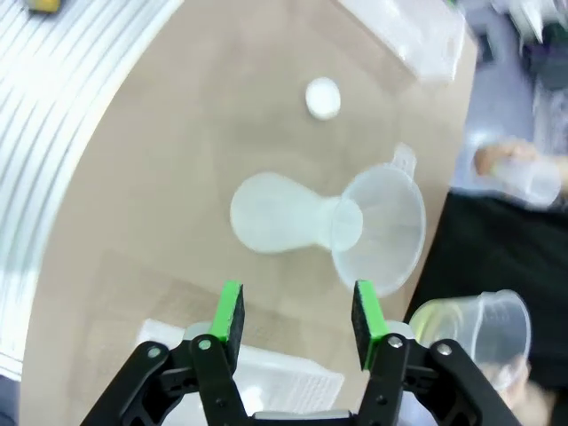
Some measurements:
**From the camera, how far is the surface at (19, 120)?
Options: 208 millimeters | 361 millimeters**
361 millimeters

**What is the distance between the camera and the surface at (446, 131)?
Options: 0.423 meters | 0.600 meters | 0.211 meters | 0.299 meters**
0.600 meters

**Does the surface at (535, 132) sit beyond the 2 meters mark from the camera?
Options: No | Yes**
Yes

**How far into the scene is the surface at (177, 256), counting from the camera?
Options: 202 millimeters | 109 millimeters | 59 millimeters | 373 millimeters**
373 millimeters

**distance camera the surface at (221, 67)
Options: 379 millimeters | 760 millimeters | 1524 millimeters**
379 millimeters

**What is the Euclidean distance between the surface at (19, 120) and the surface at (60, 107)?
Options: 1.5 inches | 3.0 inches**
3.0 inches

